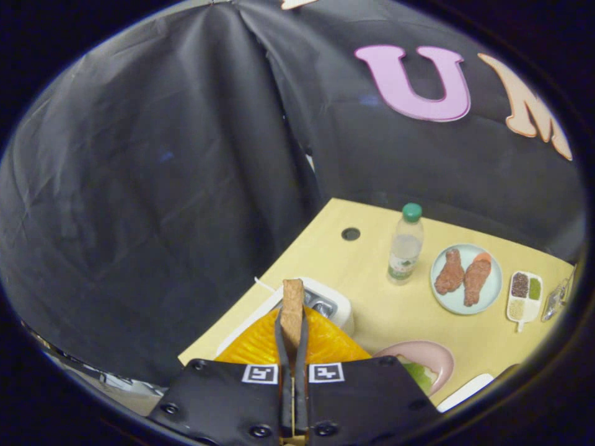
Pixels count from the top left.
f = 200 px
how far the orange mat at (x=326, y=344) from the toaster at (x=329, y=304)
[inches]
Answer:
6.7in.
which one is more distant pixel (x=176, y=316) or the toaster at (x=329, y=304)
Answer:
Pixel (x=176, y=316).
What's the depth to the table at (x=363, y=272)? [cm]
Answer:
44.0cm.
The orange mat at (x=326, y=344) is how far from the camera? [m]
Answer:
0.088m.
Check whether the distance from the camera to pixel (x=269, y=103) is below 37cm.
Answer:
No.
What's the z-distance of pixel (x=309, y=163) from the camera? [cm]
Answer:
75.2cm.
